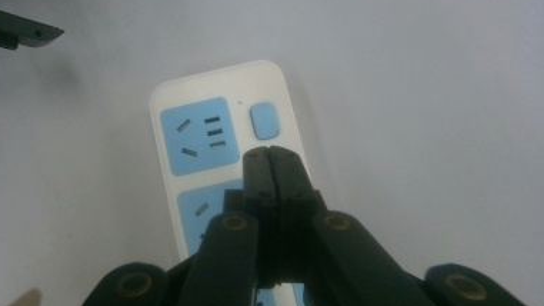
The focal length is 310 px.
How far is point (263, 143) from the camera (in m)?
0.15
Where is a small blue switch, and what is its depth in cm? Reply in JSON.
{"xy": [264, 120], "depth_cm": 15.4}
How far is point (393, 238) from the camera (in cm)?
17.6
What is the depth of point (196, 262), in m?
0.06
